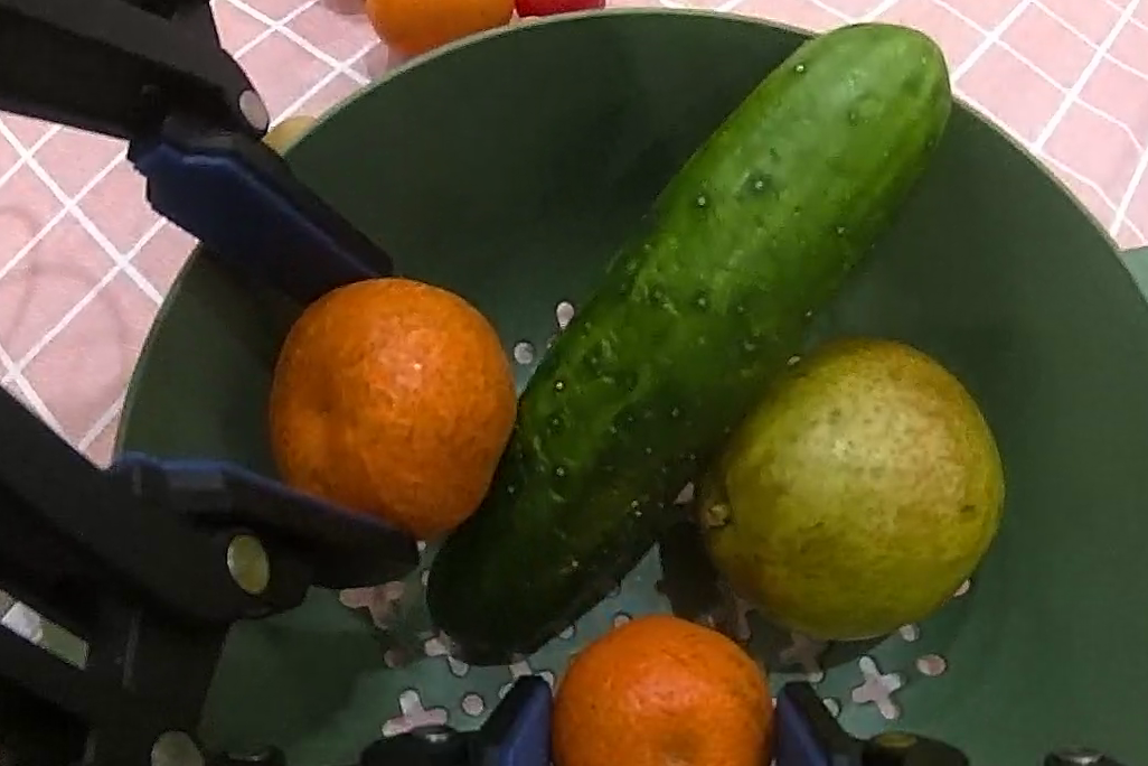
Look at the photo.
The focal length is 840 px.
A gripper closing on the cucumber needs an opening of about 3.5cm.
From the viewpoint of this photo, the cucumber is 13.6cm away.
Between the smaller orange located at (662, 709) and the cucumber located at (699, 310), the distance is 6.6cm.
